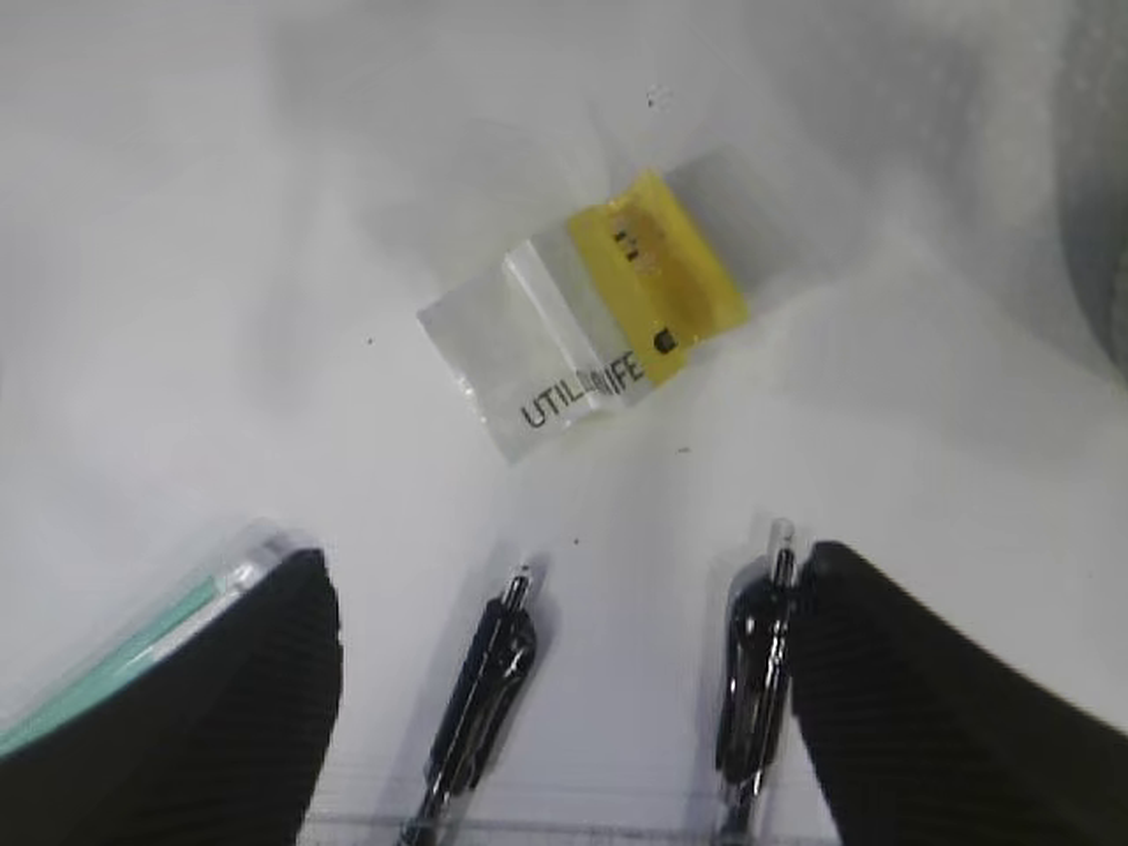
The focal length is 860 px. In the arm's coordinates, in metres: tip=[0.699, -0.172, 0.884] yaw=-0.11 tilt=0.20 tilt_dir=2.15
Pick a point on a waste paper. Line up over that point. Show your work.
Waste paper: at (586, 316)
Where the gripper would land: (594, 420)
Gap right in the image ≈ -0.001 m
Gap up in the image ≈ 0.025 m
Image right, in the arm's axes = (cos(yaw), sin(yaw)) = (cos(-0.11), sin(-0.11)) = (0.994, -0.110)
Image up, in the arm's axes = (-sin(yaw), cos(yaw)) = (0.110, 0.994)
Move = gap right × image right + gap up × image up = -0.001 × (0.994, -0.110) + 0.025 × (0.110, 0.994) = (0.002, 0.025) m
Target = tip + move = (0.699, -0.172) + (0.002, 0.025) = (0.701, -0.147) m
Length of the move = √(0.002² + 0.025²) = 0.025 m
Already lined up (within 0.02 m)? 0.025 ≥ 0.02, so no
